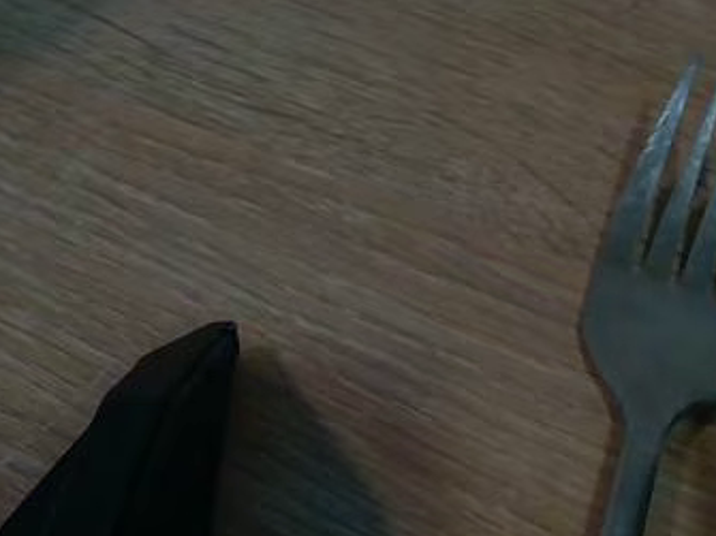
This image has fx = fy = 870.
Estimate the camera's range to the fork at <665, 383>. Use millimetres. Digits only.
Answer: 105
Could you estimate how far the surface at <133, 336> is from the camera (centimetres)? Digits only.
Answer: 11.5
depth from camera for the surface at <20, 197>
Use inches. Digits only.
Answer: 4.9
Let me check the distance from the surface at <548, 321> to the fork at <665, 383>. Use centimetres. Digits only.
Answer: 1.7
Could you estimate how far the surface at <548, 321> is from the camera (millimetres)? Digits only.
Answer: 115
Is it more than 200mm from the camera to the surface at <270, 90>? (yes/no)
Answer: no
